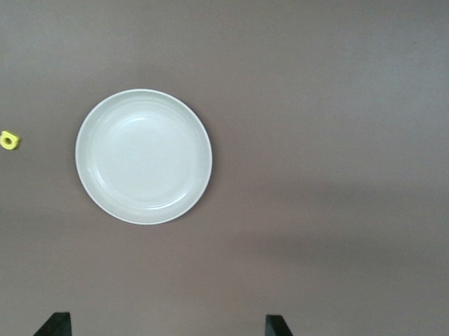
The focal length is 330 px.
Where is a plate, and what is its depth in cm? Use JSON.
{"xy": [144, 149], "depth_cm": 49.4}
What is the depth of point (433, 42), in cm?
44.4
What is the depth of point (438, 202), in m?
0.51
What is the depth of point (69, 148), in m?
0.50
